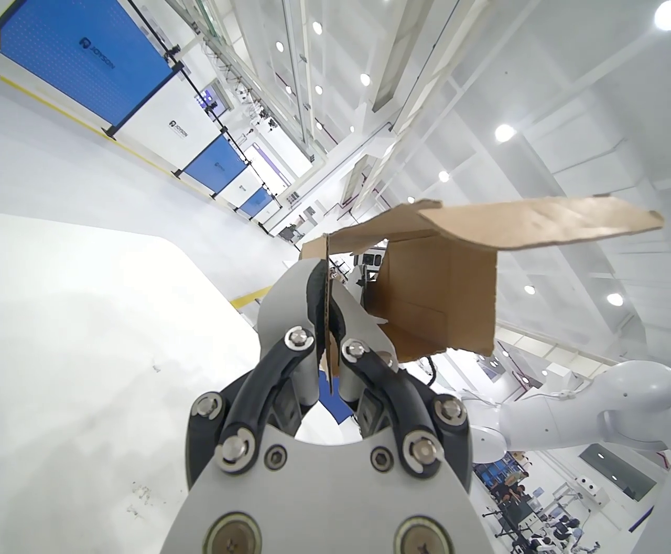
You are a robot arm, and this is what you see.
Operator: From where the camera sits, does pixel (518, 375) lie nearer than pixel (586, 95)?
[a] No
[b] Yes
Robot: a
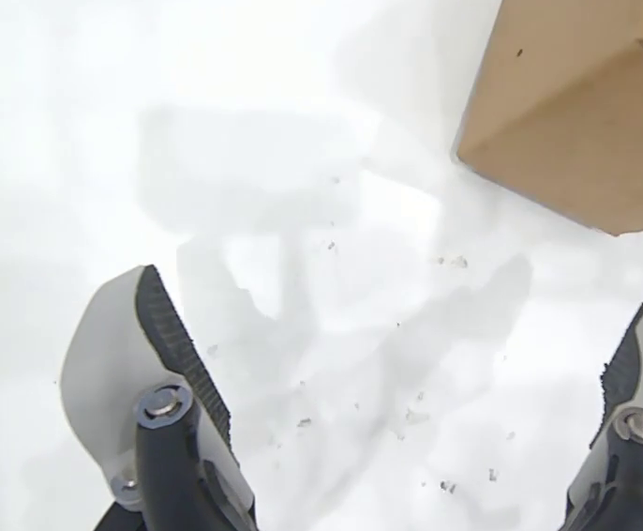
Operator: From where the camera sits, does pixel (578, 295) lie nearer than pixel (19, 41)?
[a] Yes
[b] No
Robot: b
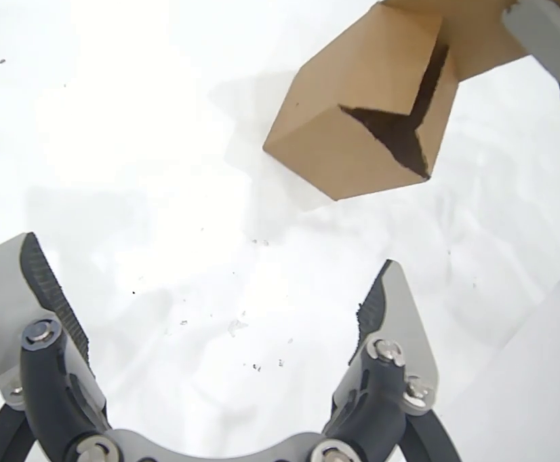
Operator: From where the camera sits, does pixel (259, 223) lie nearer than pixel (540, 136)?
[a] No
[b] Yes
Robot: b
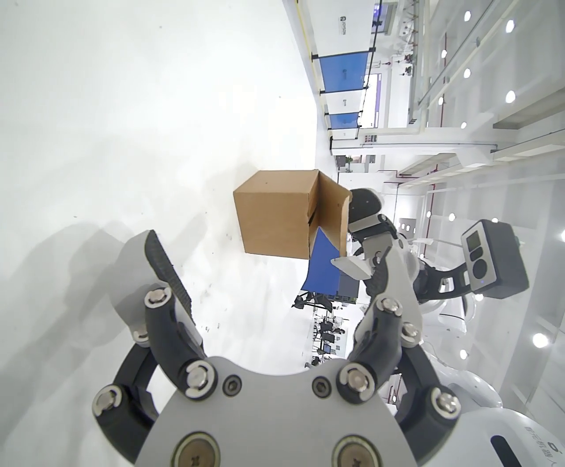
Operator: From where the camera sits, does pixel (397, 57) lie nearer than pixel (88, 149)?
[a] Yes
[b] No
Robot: b
